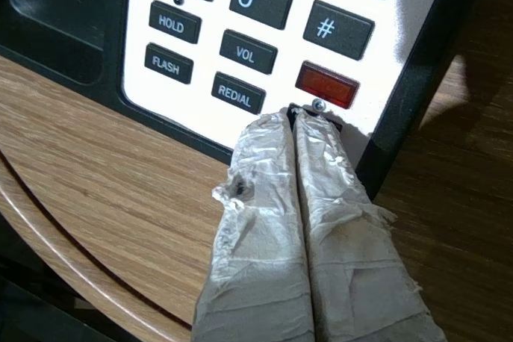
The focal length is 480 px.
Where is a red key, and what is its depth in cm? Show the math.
Location: (325, 84)
Edge pixels: (299, 73), (354, 96)
Size in pixels = √((354 − 299)² + (96 − 73)²) = 60 px
Physical size ≈ 1.4 cm
Depth = focal length × physical size ÷ size in pixels = 480 × 1.4 ÷ 60 = 11.2 cm
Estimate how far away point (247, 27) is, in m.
0.116
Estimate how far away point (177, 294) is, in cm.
20.2
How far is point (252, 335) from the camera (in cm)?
7.0
